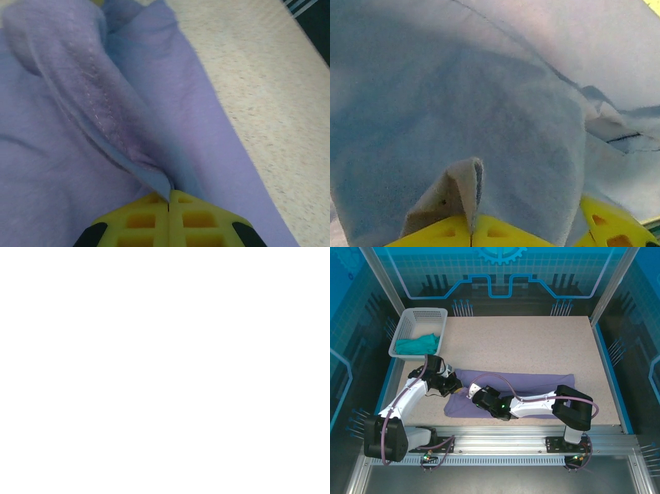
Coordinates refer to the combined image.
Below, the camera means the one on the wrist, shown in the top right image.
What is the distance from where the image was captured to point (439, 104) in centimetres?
17.3

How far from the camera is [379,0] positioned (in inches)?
5.54

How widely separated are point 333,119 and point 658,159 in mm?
437

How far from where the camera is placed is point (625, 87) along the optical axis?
13.16 inches

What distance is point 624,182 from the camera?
1.364 feet

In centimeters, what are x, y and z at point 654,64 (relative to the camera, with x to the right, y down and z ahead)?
(16.8, -6.2, 35.5)

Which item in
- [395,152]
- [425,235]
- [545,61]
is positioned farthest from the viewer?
[545,61]

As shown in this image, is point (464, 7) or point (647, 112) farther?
point (647, 112)

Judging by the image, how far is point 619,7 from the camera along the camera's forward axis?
0.272 m

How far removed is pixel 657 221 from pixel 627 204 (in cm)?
29.2

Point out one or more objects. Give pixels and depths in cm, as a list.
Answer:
- cloth (434, 64): 17.1 cm

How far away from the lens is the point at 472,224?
81mm

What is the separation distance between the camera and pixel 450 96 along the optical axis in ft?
0.579

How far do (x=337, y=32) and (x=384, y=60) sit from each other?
26mm

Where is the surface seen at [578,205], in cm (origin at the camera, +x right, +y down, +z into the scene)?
(4.3, 4.3, 17.6)

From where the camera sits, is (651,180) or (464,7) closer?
(464,7)

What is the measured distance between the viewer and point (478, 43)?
0.612ft

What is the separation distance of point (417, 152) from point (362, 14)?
0.224 ft
